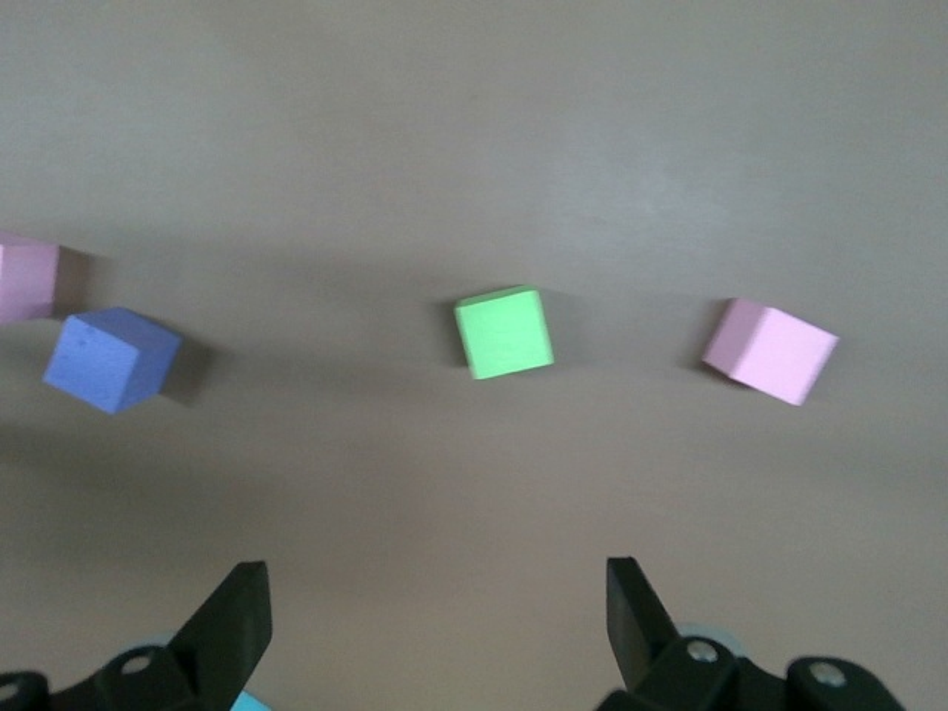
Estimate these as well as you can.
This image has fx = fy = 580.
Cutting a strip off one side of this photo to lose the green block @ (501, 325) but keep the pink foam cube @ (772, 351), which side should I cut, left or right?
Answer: left
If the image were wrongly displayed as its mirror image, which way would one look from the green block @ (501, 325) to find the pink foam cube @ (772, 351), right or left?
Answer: left
